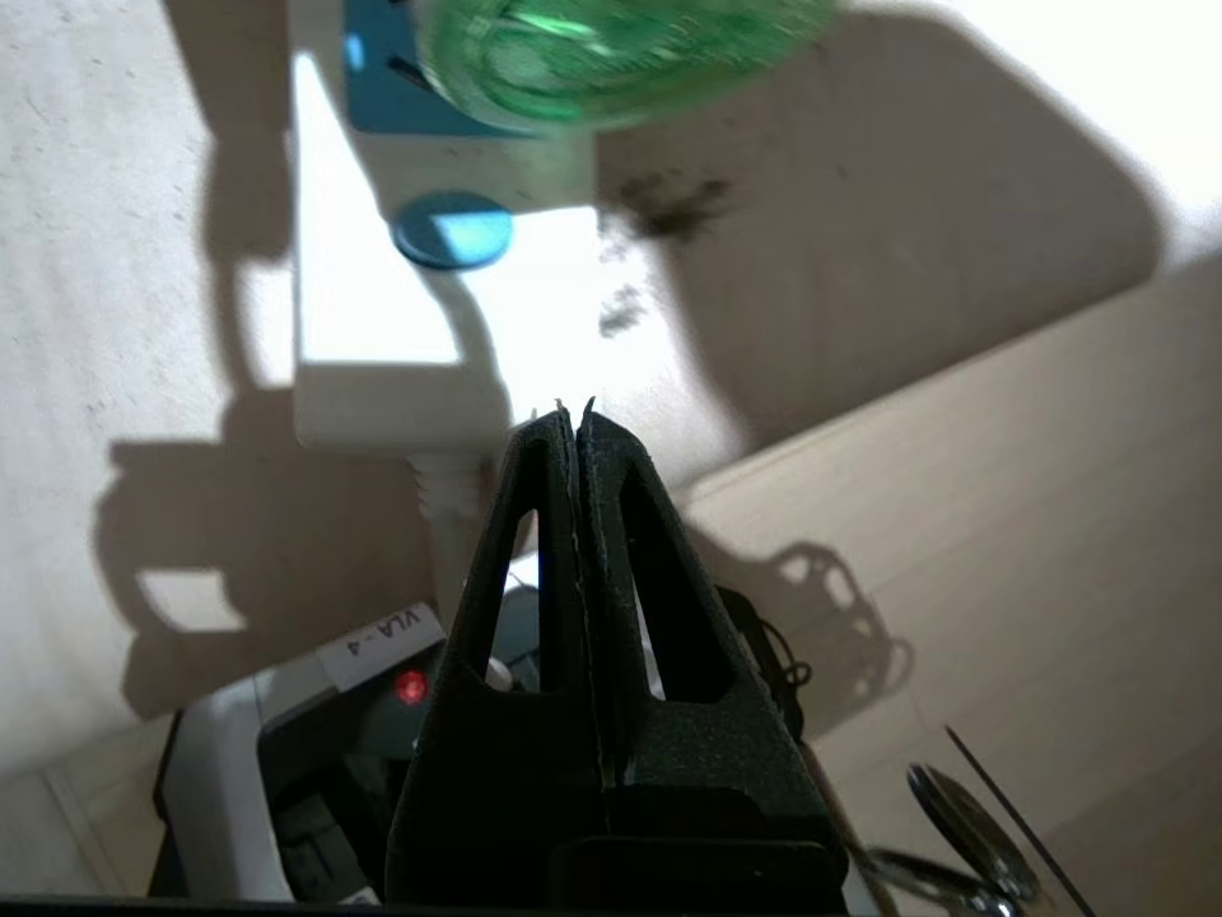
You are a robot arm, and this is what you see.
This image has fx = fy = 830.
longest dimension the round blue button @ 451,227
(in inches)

0.8 inches

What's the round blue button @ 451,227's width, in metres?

0.014 metres

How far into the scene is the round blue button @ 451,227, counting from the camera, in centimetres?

14.1 centimetres

